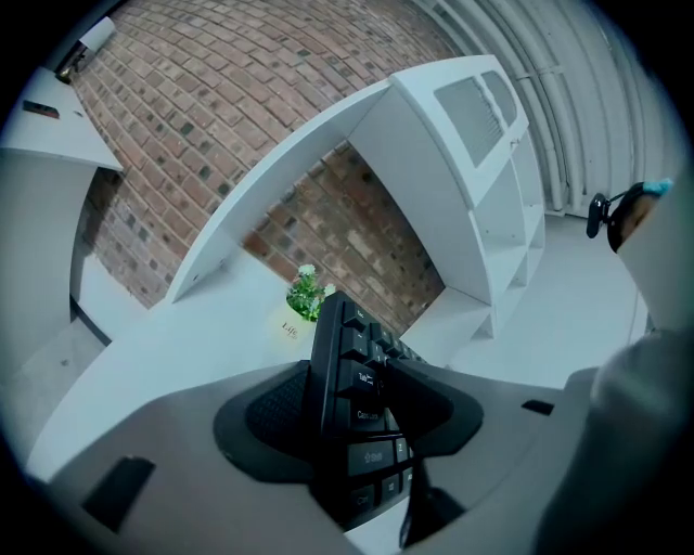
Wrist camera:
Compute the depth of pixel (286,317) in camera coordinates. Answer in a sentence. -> Relative to the camera, pixel (286,317) sits at a depth of 34.8 centimetres.
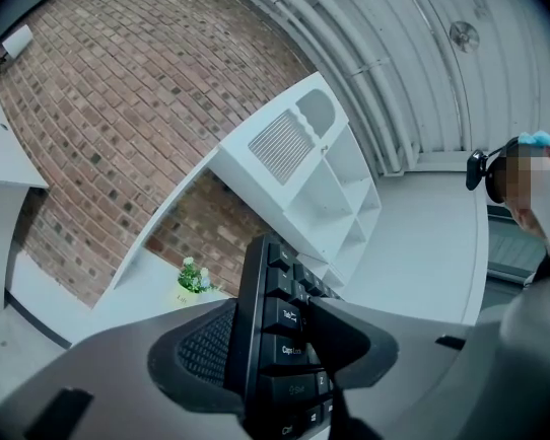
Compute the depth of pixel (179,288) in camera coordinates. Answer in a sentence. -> Relative to the camera, pixel (179,288) sits at a depth of 46.2 centimetres.
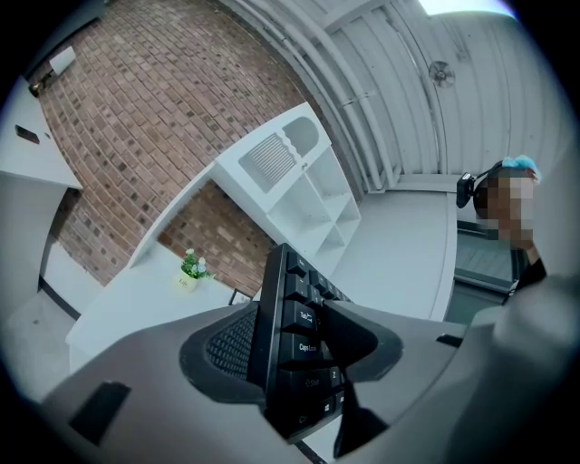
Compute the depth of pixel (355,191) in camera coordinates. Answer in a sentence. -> Relative to the camera, pixel (355,191) sits at a depth of 162.9 centimetres.
